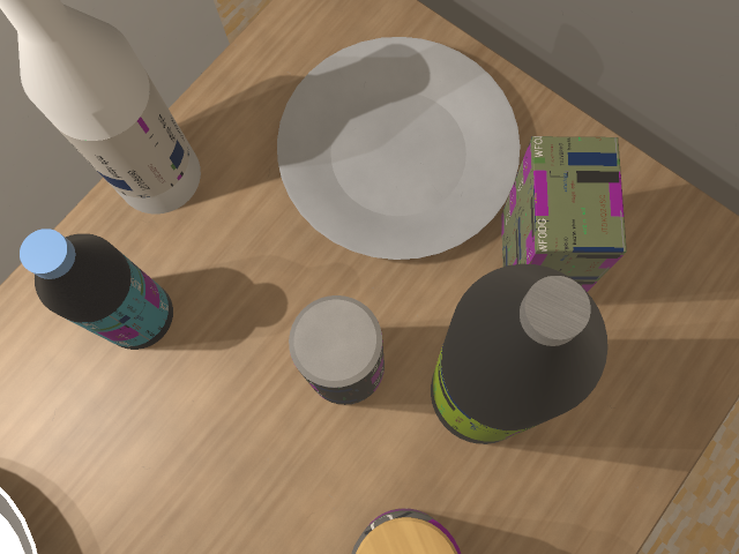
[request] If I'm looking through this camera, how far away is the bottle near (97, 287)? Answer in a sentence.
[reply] As far as I can tell, the bottle near (97, 287) is 53 cm from the camera.
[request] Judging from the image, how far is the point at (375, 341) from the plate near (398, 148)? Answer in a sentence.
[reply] From the point at (375, 341) to the plate near (398, 148) it is 24 cm.
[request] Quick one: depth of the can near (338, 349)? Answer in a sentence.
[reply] The distance between the lens and the can near (338, 349) is 53 cm.
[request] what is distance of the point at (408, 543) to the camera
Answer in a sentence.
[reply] The estimated depth of the point at (408, 543) from the camera is 49 cm.
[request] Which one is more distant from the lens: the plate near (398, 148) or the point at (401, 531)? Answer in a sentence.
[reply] Of the two, the plate near (398, 148) and the point at (401, 531), the farther is the plate near (398, 148).
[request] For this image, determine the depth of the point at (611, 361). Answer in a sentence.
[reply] Measured from the camera, the point at (611, 361) is 64 cm away.
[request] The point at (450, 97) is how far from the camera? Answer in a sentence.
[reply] Measured from the camera, the point at (450, 97) is 71 cm away.
